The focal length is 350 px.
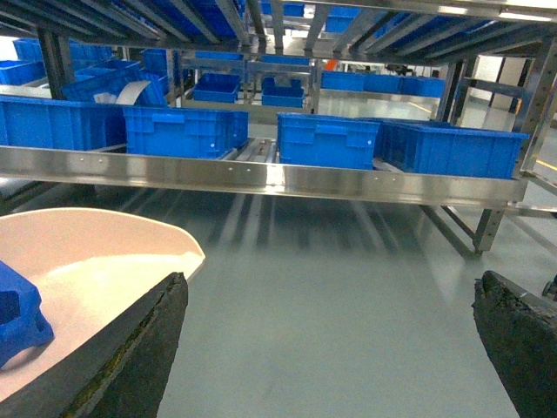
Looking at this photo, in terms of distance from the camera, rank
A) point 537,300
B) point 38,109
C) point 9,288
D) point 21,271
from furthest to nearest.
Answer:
point 38,109 > point 21,271 > point 9,288 > point 537,300

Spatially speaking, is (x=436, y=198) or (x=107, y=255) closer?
(x=107, y=255)

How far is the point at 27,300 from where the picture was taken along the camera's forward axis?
234 mm

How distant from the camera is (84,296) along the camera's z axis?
29.5cm

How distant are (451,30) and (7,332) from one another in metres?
1.485

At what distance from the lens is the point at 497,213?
1.317m

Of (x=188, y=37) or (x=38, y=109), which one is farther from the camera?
(x=188, y=37)

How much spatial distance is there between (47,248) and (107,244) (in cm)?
5.0

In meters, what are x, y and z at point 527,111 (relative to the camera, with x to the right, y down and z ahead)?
(0.835, -0.360, 1.206)

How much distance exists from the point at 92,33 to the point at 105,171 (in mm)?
1085

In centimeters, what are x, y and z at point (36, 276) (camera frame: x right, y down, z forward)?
(-22.5, 5.4, 31.2)

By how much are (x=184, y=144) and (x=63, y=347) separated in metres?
1.037

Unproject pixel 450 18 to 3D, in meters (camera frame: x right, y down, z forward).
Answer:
(0.577, -0.694, 1.225)

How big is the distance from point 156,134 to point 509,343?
4.136ft

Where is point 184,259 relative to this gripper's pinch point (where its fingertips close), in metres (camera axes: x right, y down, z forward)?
(-0.108, 0.020, 0.239)

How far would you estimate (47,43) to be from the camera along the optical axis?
1.622m

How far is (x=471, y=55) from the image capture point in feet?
5.105

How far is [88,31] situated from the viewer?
1.727 meters

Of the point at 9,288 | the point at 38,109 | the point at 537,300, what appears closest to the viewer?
the point at 537,300

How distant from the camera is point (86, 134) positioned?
3.688ft

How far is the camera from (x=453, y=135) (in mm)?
1129

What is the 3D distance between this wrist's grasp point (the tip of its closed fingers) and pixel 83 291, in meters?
0.275

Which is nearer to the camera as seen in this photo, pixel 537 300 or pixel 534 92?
pixel 537 300

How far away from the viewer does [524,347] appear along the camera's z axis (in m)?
0.079

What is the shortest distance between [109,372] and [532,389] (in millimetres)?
90

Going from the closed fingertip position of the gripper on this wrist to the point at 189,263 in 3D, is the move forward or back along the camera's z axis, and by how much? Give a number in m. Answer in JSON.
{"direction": "forward", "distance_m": 0.233}

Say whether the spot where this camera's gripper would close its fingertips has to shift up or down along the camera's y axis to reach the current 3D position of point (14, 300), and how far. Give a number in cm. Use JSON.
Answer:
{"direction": "down", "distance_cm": 3.4}
